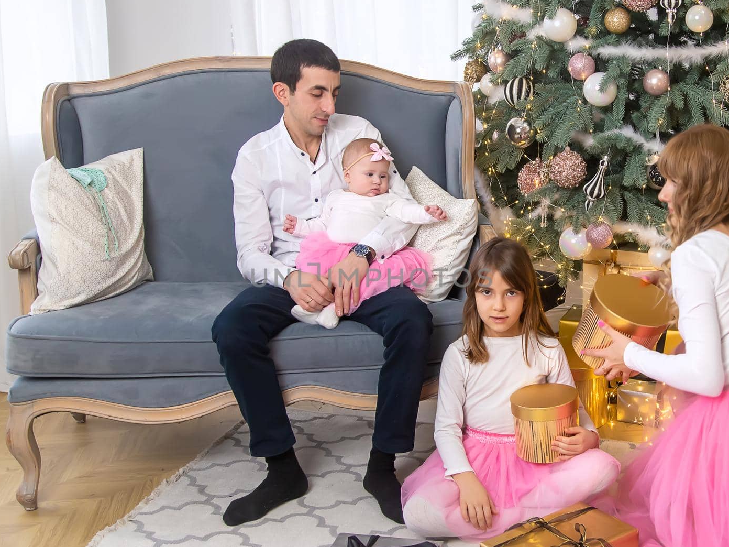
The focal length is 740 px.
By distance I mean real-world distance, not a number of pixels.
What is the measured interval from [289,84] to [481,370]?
1101 mm

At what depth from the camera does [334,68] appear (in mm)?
2356

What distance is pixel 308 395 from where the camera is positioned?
2061 mm

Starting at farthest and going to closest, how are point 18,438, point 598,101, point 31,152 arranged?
point 31,152, point 598,101, point 18,438

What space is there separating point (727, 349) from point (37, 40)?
2.89 metres

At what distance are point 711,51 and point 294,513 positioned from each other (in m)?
1.90

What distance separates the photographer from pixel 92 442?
8.34 ft

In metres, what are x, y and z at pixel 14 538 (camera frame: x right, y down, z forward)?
(-0.92, 0.69, 1.95)

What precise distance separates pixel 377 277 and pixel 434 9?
70.4 inches

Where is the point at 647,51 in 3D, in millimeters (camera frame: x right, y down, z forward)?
(930, -732, 2442)

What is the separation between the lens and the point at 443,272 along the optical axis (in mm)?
2239

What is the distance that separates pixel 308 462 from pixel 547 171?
52.8 inches

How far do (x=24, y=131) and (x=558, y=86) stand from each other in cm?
220

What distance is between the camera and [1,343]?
3.15 m

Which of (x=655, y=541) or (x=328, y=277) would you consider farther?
(x=328, y=277)

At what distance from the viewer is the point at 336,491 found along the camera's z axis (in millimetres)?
2118

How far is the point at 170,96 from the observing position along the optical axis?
2631mm

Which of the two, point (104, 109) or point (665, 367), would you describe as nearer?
point (665, 367)

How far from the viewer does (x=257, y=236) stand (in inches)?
93.9

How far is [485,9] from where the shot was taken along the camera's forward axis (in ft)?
9.57

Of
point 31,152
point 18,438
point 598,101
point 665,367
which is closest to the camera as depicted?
point 665,367

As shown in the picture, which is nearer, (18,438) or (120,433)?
(18,438)

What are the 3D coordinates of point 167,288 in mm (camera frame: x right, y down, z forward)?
(-649, 51, 2460)
